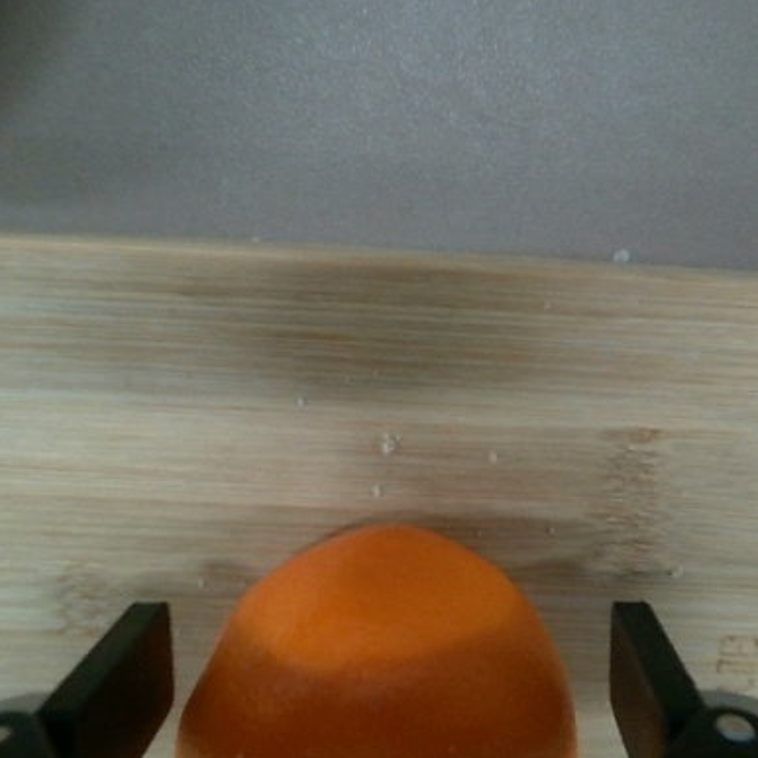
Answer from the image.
The distance separating the bamboo cutting board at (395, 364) from the fingertips is 2.2 inches.
The orange lies roughly 1.5 inches from the fingertips.
